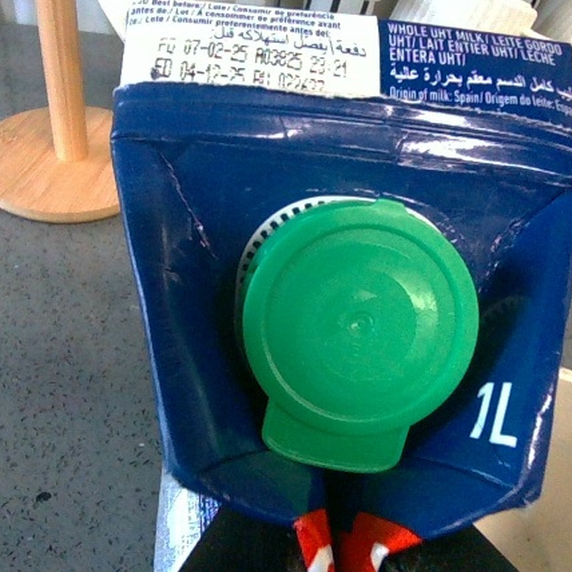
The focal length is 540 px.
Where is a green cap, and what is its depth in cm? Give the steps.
Location: (360, 314)
Edge pixels: (359, 201), (359, 471)
Size in the image = 471 - 201 = 270 px
True size ≈ 3.5 cm
Distance from the camera = focal length * true size / size in the image = 540 * 3.5 / 270 = 7.0 cm
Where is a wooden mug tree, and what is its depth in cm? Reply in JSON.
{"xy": [43, 165], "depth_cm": 35.2}
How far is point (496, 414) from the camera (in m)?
0.069
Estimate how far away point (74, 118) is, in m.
0.342
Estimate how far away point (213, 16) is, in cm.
7.8
